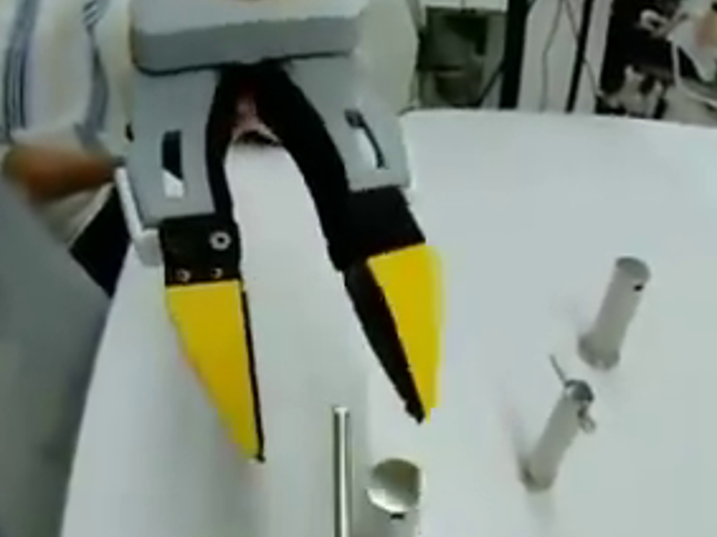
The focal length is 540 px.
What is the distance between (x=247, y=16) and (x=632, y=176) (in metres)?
0.44

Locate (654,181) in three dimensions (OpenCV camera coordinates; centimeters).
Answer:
(29.0, -9.3, 46.7)

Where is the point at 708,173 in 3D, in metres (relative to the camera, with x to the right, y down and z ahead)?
(0.385, -0.117, 0.499)

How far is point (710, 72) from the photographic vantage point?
1.95 m

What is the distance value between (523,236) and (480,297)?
3.18 inches

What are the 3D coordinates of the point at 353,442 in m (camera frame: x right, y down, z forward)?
(-0.002, 0.080, 0.240)

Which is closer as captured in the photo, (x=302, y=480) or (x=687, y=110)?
(x=302, y=480)

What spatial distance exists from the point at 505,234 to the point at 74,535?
1.084ft

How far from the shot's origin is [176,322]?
131 millimetres

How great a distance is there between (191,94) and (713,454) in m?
0.29

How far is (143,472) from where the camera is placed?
0.22m

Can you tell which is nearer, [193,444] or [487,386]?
[193,444]

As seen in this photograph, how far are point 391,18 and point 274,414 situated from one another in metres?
0.98

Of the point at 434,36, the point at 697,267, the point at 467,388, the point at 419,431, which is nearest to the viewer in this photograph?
the point at 419,431

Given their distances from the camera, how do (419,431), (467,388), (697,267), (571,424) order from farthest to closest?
1. (697,267)
2. (467,388)
3. (419,431)
4. (571,424)

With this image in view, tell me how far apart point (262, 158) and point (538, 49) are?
5.730ft

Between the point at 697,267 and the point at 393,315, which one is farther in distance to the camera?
the point at 697,267

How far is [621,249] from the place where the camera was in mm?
371

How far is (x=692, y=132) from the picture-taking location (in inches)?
23.39

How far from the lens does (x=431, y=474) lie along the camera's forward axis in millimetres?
227

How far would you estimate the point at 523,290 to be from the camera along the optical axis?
33.1 cm

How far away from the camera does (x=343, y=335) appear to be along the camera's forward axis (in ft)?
0.97

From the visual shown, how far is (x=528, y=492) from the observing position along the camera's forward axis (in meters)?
0.22
